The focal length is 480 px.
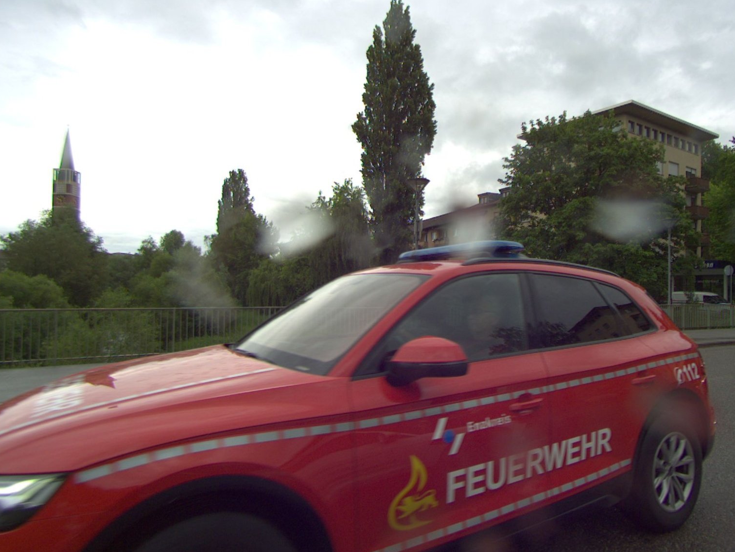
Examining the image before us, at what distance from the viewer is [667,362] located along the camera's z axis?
297cm

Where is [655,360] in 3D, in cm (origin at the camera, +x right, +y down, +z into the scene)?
(181, 51, 294)

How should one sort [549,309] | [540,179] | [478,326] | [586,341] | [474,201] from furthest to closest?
[474,201] → [540,179] → [549,309] → [586,341] → [478,326]

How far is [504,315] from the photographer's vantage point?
2543 mm

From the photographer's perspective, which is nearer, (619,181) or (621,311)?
(621,311)

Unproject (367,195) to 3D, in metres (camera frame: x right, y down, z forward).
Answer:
(0.06, -9.29, 57.88)

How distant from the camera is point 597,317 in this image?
9.31 feet

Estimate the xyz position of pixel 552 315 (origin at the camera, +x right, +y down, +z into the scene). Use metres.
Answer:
(1.17, 0.24, 2.97)

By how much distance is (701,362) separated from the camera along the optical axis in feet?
10.2

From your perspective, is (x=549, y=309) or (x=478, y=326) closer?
(x=478, y=326)

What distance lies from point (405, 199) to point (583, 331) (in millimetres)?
52654

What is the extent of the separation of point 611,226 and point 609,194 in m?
4.09

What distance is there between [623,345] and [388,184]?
185 feet

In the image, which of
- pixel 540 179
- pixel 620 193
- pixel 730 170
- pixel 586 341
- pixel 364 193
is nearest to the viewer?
pixel 586 341

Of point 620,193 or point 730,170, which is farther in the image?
point 730,170

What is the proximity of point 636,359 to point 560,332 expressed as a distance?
0.47 meters

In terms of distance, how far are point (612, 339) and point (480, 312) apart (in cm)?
94

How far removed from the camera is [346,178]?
65.5 metres

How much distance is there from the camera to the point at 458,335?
2.32 m

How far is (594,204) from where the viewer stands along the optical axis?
29803 millimetres

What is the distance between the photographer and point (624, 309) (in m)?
2.76

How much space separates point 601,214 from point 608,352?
3015 centimetres

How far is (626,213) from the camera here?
28.4 meters
